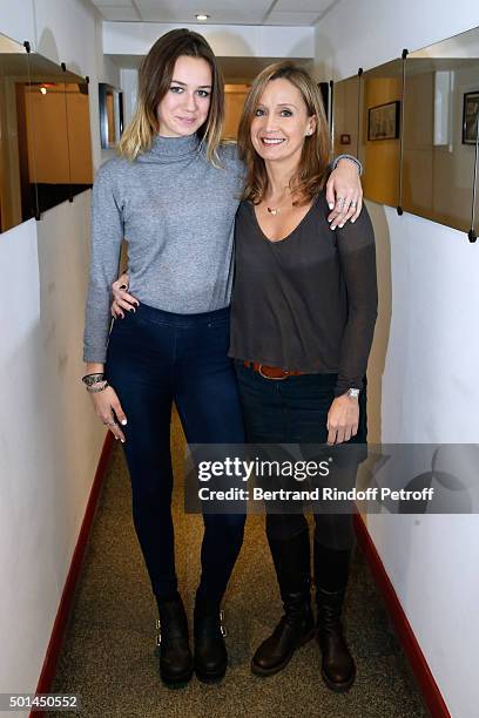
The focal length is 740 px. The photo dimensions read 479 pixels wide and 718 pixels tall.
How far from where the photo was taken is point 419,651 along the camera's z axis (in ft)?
7.30

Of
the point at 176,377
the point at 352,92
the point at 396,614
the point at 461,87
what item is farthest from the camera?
the point at 352,92

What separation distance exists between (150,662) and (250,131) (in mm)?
1631

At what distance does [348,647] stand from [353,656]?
0.03 meters

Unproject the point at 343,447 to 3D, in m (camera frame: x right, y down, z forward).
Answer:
(0.29, 0.25, 2.09)

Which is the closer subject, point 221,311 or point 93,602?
point 221,311

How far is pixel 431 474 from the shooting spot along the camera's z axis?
2.11m

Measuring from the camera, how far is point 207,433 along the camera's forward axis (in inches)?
81.9

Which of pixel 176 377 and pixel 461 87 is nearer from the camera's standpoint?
pixel 461 87

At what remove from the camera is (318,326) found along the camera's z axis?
194 cm

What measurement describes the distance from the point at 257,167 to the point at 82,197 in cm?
164

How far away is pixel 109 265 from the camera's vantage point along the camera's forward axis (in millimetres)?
1977

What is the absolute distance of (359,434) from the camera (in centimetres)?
207

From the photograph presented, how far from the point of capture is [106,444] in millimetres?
3971

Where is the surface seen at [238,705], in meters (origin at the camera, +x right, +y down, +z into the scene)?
(0.00, 1.00, 2.15)

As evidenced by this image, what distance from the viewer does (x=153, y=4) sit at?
340 cm

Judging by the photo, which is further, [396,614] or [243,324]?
[396,614]

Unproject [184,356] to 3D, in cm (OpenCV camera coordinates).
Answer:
(-15, -1, 199)

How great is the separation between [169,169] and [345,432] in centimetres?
83

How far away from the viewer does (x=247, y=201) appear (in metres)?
1.98

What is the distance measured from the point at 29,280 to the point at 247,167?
2.30 feet

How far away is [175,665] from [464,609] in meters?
0.89

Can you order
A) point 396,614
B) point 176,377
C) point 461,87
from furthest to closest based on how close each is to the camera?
1. point 396,614
2. point 176,377
3. point 461,87
